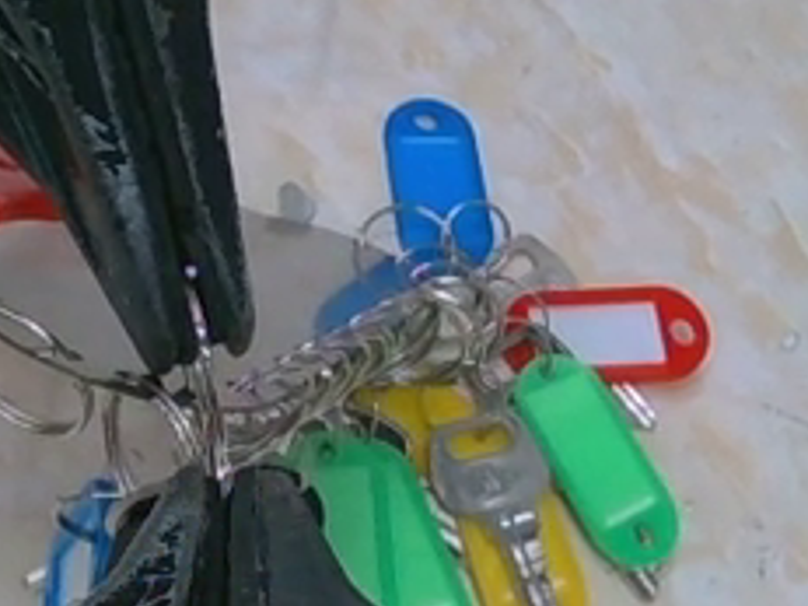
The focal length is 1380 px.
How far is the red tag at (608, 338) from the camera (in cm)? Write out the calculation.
Actual span: about 2.2 cm
Endpoints: (608, 288), (608, 380)
Apparent span = 380 - 288 = 92 px
Distance = focal length * actual span / apparent span = 1380 * 2.2 / 92 = 33.0 cm
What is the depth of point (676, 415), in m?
0.305
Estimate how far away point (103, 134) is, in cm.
15.1
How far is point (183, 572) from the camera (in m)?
0.111
